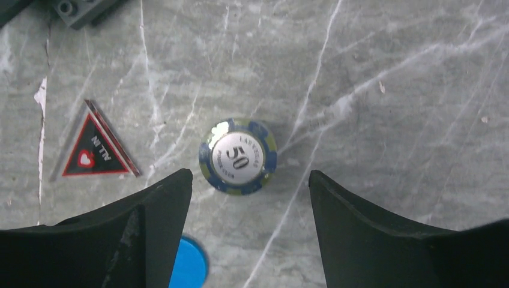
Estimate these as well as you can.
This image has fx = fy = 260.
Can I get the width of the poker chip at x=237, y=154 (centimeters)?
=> 4.0
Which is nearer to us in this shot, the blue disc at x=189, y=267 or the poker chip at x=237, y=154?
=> poker chip
